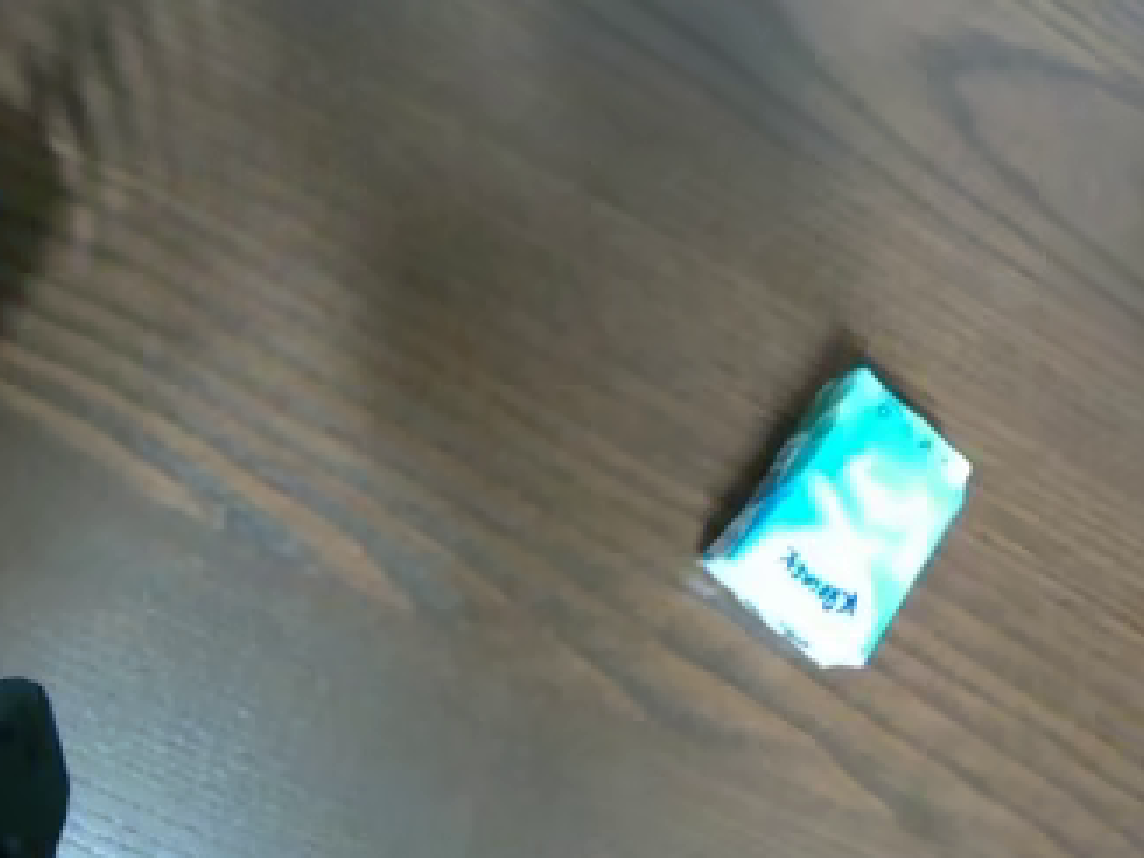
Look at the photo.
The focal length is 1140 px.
Set the gripper width for the thin mint-green packet: how wide is it?
The thin mint-green packet: about 2.0 inches.

How much does the thin mint-green packet measure along its longest side?
About 3.0 inches, I think.

Find the distance between the thin mint-green packet and the camera.
It's 12.9 inches away.

